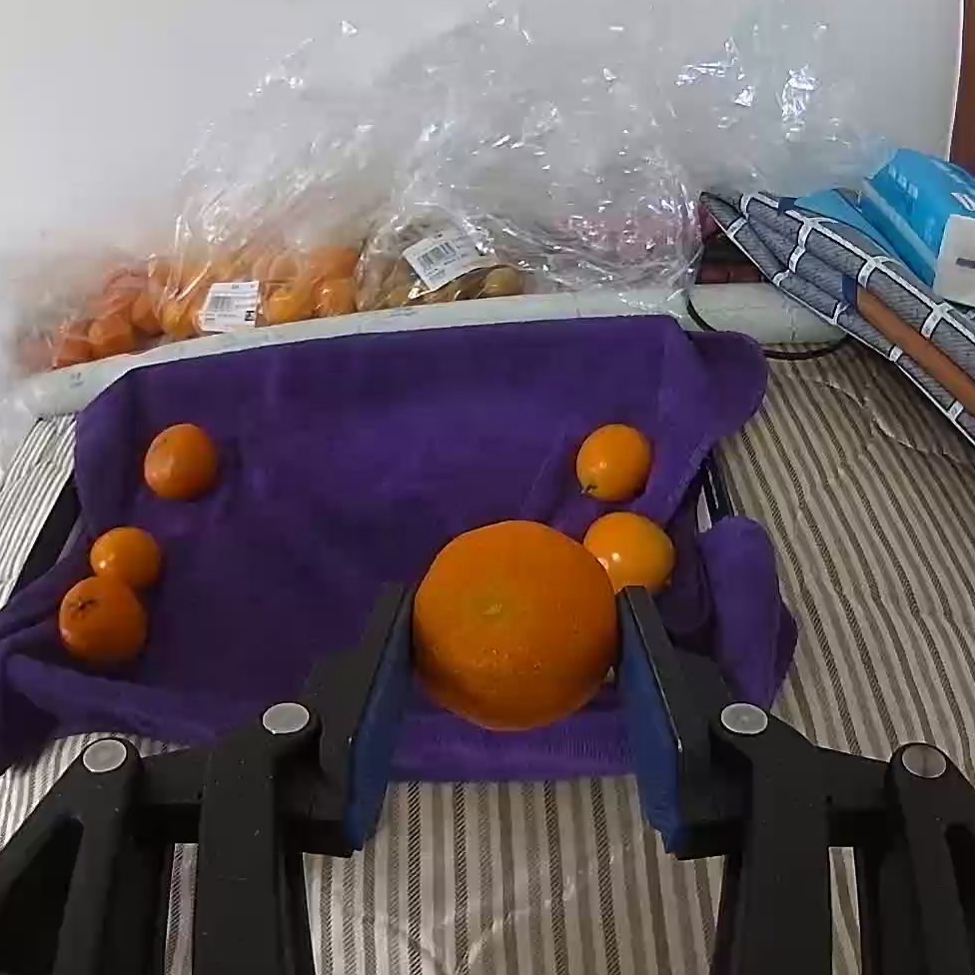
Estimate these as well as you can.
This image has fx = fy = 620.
**Question:** Measured against the small orange fruit near column 100, row 614, does the purple towel near column 372, row 448 sit left or right in the frame?
**Answer:** Right.

**Question:** Is the small orange fruit near column 100, row 614 found to the left or right of the big orange near column 515, row 628 in this wrist-cam image?
**Answer:** Left.

**Question:** Based on the image, is the big orange near column 515, row 628 less than 1.7 centimetres across? (yes/no)
**Answer:** No.

